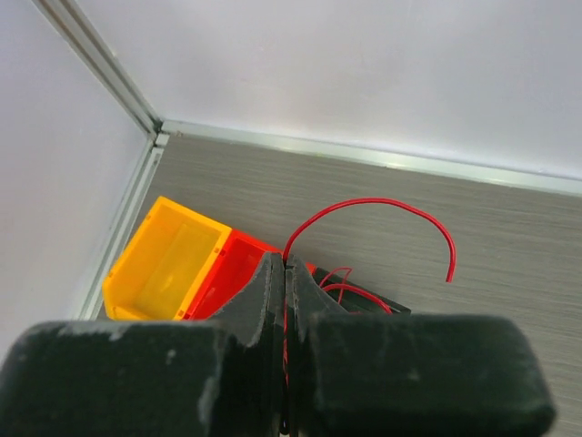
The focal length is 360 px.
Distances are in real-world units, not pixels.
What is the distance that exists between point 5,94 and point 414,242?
54.1cm

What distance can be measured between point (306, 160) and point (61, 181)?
36.2 centimetres

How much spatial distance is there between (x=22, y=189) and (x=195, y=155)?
0.255 m

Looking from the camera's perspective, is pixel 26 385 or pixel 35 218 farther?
pixel 35 218

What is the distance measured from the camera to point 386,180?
55.7cm

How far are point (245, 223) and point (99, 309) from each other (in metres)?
0.253

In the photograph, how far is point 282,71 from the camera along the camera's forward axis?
473mm

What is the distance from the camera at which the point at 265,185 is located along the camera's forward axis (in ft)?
1.896

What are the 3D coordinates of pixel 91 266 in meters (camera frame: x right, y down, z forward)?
(-0.329, 0.075, 0.582)

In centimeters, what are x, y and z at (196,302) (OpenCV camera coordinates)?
(-11.8, 10.2, 44.1)

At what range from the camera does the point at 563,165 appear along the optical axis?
51.2cm

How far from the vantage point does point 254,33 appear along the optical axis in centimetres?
42.3

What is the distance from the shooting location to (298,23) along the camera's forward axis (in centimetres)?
39.5

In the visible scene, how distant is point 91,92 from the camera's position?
516 millimetres

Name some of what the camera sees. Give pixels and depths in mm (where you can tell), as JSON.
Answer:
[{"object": "black bin", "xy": [364, 300], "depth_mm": 439}, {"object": "yellow bin", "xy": [168, 259], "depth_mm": 544}, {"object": "single red wire", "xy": [381, 199]}]

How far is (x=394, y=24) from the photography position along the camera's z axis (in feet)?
1.210

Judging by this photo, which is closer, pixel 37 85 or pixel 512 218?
pixel 37 85

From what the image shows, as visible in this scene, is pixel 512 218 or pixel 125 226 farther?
pixel 125 226
